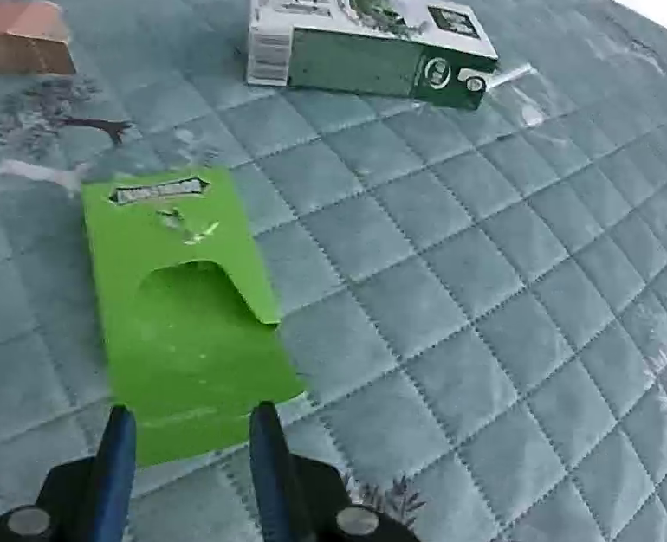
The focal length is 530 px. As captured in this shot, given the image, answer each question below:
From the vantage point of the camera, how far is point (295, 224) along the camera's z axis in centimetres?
21.9

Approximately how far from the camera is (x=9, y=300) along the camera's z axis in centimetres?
17.5

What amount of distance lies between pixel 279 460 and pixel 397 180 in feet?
0.567

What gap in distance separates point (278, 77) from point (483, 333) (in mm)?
156

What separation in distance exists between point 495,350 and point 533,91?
19.0 cm

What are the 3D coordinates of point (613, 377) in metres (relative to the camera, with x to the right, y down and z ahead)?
(0.128, 0.044, 0.211)

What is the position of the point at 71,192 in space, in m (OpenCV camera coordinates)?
(-0.111, -0.035, 0.207)

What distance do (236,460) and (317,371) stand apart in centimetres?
4.3

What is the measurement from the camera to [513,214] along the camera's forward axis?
24.8 cm

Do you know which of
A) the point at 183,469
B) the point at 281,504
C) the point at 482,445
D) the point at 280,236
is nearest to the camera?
the point at 281,504

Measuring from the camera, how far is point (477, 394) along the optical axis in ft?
0.638

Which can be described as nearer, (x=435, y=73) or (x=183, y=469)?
(x=183, y=469)

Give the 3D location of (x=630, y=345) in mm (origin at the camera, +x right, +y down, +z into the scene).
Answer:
(144, 32, 222)

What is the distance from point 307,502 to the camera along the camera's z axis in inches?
3.30

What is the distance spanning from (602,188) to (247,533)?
255 mm

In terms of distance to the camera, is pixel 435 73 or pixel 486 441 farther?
pixel 435 73

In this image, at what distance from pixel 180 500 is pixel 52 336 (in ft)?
0.251

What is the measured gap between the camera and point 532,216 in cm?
25.0

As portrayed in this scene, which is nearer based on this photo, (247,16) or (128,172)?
(128,172)

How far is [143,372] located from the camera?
16.8 centimetres

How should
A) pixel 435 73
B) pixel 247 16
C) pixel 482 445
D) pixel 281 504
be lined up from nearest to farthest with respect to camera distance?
1. pixel 281 504
2. pixel 482 445
3. pixel 435 73
4. pixel 247 16

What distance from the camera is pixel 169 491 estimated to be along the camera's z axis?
153mm

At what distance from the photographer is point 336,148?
9.73 inches
